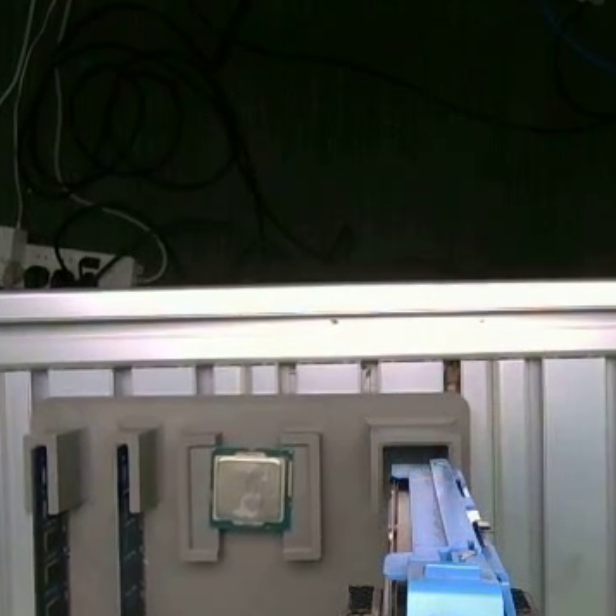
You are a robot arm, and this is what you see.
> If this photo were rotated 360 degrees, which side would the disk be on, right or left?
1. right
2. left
1. right
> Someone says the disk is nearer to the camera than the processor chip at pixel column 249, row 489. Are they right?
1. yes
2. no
1. yes
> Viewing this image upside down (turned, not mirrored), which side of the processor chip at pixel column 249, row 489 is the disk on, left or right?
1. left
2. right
1. left
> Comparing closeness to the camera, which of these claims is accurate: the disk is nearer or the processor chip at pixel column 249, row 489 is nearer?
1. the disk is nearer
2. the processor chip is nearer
1. the disk is nearer
